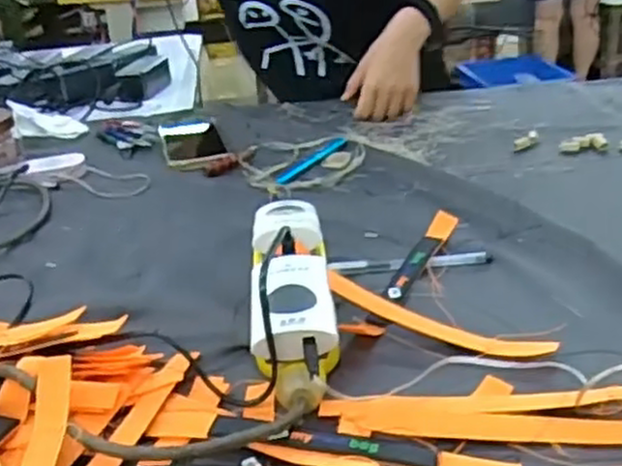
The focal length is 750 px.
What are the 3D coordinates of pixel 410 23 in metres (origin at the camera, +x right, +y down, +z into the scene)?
(0.129, -0.271, 0.965)

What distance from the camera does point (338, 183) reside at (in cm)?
80.7

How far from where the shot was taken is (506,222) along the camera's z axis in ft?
2.28

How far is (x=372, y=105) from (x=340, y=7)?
19.0 cm

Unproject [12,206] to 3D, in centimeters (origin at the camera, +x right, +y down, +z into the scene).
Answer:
(-32.6, -2.9, 81.6)

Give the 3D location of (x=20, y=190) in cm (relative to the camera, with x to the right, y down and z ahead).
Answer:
(-32.7, -4.7, 84.3)

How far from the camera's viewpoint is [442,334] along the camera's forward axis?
52.6 cm

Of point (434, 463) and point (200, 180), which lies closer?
point (434, 463)

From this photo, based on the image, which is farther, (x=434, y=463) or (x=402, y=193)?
(x=402, y=193)

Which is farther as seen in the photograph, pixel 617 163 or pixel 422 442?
pixel 617 163

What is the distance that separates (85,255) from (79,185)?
0.579ft

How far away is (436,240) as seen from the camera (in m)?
0.66

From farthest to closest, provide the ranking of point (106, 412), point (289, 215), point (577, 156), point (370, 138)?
point (370, 138) > point (577, 156) > point (289, 215) > point (106, 412)

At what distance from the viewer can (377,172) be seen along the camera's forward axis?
822mm

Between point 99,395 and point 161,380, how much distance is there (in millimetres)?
43

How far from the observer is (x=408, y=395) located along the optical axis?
474 mm

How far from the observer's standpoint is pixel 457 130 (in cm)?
93.0

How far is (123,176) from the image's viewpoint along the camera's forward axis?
0.88 meters

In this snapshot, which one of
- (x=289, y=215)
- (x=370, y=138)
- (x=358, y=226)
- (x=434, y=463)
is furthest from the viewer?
(x=370, y=138)

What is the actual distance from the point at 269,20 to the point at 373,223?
1.674ft

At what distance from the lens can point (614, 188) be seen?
30.21 inches

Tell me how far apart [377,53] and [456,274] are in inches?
17.55

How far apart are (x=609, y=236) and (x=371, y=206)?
9.41 inches
